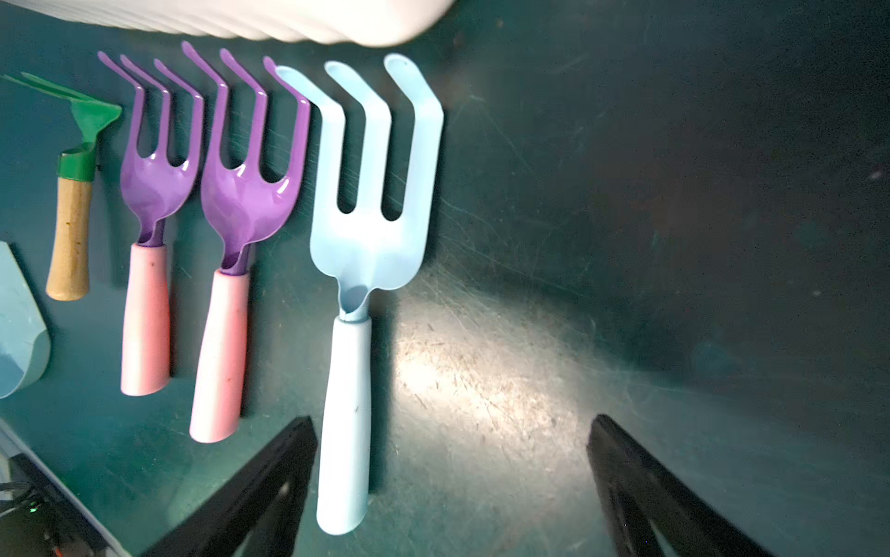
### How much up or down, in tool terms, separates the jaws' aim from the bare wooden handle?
0.7 cm up

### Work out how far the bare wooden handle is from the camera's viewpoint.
23.9 cm

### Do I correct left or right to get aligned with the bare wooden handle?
left

